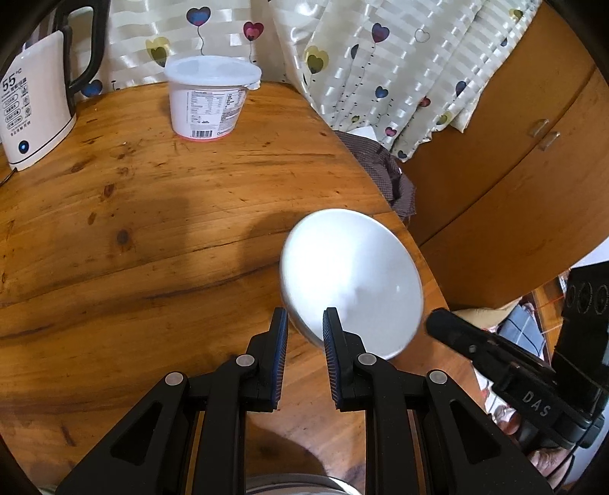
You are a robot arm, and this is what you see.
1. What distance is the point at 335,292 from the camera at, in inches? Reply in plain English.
The z-distance from the camera to the point at 335,292 is 6.3in.
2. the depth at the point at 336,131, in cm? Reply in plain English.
Looking through the camera, the point at 336,131 is about 61.1cm away.
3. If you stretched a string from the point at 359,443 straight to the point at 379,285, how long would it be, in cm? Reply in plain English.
The point at 359,443 and the point at 379,285 are 14.1cm apart.
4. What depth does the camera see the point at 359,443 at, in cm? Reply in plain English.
In this image, the depth of the point at 359,443 is roughly 15.0cm.
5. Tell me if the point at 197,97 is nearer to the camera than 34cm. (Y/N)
Y
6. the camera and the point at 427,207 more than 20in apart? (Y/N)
Y
